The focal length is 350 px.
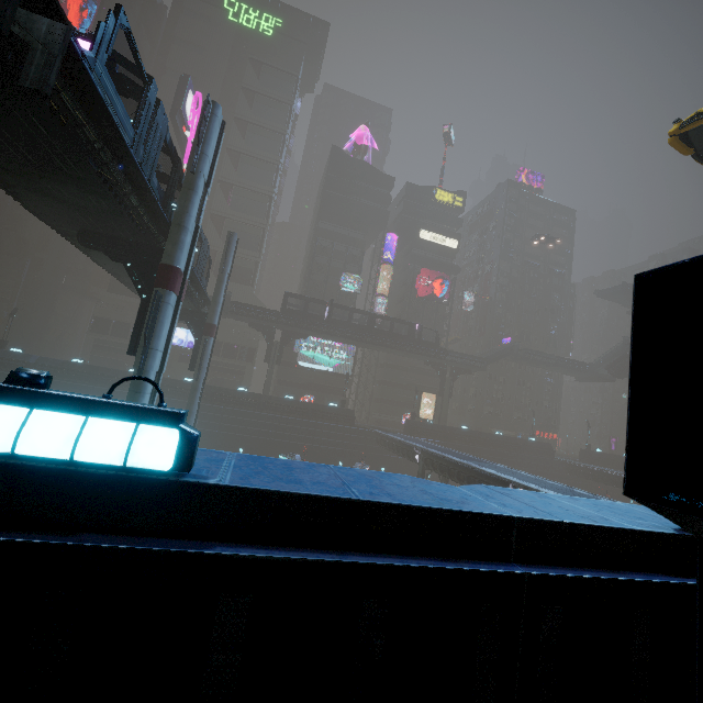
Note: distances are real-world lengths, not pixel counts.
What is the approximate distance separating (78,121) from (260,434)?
3670 centimetres

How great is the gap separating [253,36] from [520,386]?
78.7 metres

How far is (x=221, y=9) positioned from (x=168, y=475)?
87.6 meters

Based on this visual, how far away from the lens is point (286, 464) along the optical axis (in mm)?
3330

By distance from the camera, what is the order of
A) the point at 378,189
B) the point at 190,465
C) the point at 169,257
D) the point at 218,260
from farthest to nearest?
the point at 378,189, the point at 218,260, the point at 169,257, the point at 190,465

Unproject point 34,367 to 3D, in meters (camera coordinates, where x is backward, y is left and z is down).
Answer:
(-37.09, 33.44, 1.68)

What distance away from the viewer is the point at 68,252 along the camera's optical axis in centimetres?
5412

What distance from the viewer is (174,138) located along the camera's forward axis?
57.3m

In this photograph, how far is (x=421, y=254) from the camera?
2437 inches

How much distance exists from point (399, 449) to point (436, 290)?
32156 mm

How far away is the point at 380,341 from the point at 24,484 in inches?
1816

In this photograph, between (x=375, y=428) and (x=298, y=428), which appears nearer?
(x=298, y=428)

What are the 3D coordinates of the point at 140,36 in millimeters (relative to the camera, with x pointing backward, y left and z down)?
(-62250, 37447, -55733)

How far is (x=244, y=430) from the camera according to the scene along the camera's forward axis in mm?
41375

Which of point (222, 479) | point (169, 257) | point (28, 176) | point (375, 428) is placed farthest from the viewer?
point (375, 428)

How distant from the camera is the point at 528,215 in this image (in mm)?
70500

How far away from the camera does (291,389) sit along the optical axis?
53.8 m

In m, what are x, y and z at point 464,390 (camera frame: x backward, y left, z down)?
(-65.81, -21.08, 7.30)

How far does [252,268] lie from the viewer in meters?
59.1

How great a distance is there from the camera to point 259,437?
4175 centimetres

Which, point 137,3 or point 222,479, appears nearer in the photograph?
point 222,479

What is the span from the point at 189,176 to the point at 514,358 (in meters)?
52.6

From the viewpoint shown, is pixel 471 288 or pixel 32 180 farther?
pixel 471 288
